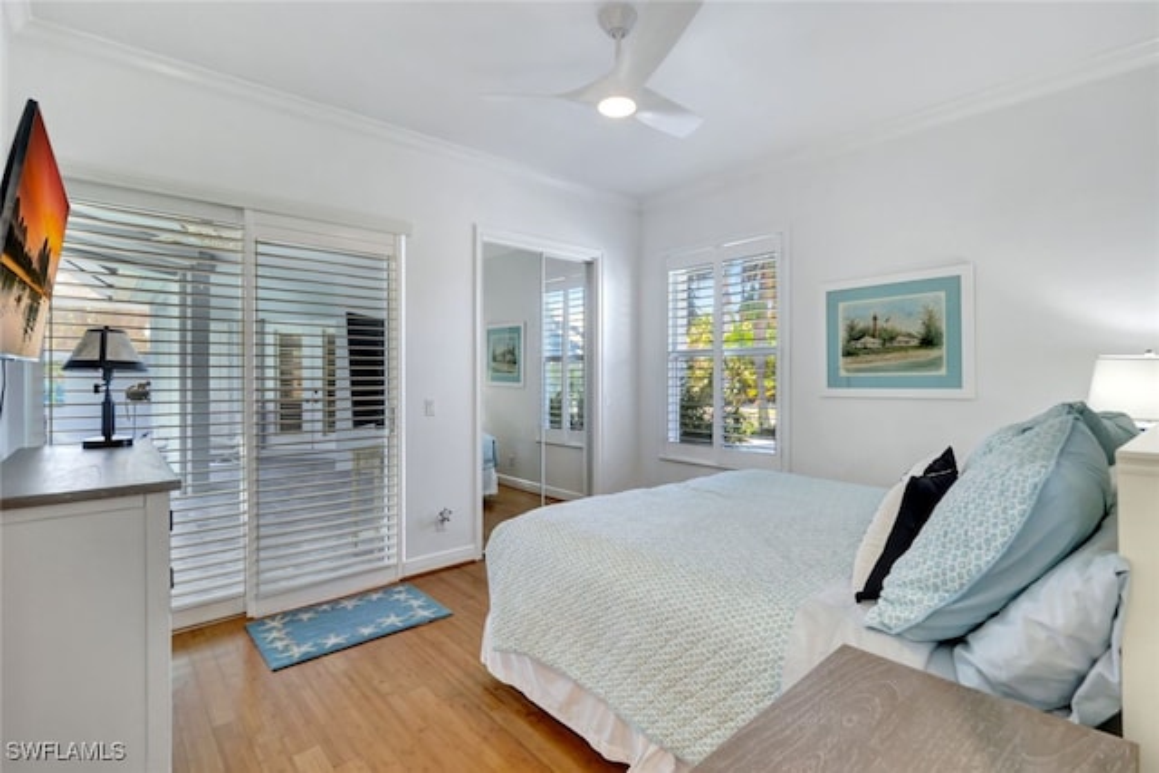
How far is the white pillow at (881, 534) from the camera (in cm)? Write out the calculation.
Edge pixels: (908, 475), (852, 593)
True span: about 36.3 cm
Apparent span = sqrt((908 - 852)^2 + (593 - 475)^2) = 131 px
Focal length: about 550 px
Distance from the camera = focal length * true span / apparent span = 550 * 36.3 / 131 = 152.4 cm
